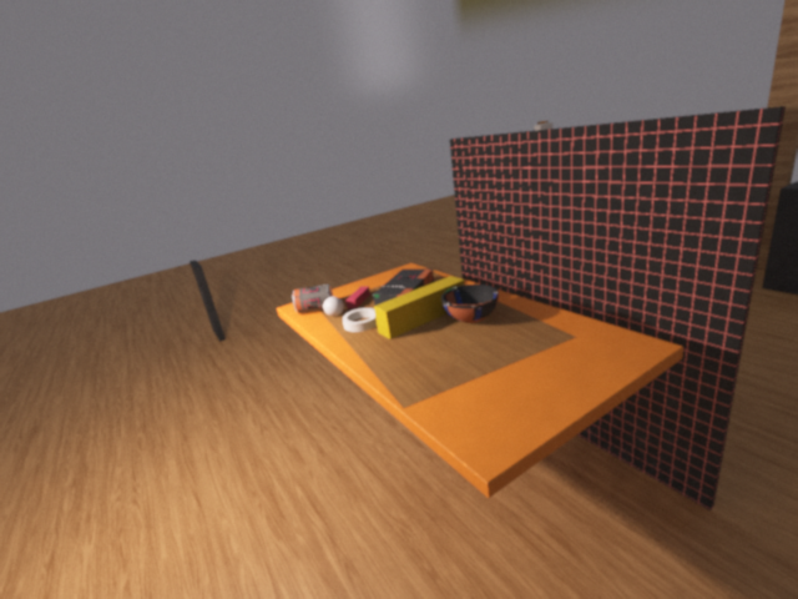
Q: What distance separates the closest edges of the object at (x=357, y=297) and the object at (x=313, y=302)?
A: 4.3 centimeters
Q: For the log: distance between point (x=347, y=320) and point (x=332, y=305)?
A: 9.2 centimeters
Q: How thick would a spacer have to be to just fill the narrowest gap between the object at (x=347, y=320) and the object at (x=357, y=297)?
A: 6.1 centimeters
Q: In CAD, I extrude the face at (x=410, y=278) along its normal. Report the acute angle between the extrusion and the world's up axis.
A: 1°
